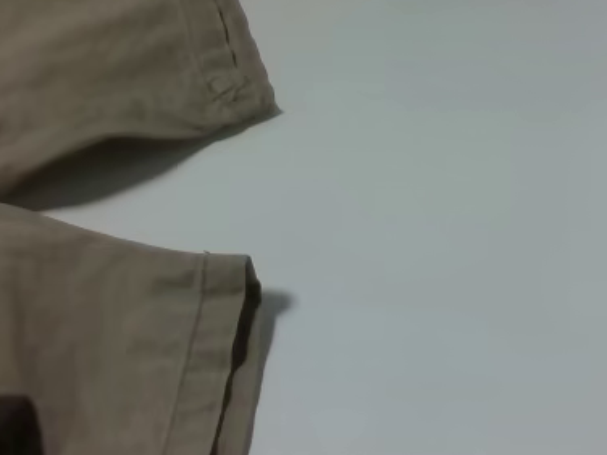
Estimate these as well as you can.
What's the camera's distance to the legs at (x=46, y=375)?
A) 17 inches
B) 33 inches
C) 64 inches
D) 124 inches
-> A
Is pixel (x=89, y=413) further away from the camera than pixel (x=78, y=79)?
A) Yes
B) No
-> B
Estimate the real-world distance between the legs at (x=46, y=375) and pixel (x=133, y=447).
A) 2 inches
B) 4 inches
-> A
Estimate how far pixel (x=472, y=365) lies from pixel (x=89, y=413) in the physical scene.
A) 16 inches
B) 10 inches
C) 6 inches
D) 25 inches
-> C
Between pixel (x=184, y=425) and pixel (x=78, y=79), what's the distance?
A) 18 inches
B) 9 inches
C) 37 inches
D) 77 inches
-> B
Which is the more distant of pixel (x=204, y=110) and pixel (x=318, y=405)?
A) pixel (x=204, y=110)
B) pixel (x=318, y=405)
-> A
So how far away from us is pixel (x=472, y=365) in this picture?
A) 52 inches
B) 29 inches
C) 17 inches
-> C
